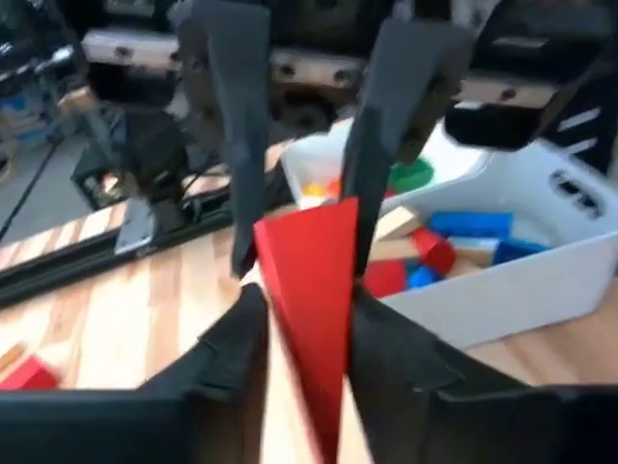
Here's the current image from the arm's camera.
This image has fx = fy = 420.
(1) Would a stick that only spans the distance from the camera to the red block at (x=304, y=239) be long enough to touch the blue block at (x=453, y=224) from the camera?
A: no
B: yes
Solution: A
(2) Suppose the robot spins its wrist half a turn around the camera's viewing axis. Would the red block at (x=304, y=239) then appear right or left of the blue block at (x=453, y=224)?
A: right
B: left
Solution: A
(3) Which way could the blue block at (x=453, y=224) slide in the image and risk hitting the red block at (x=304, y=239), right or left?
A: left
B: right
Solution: A
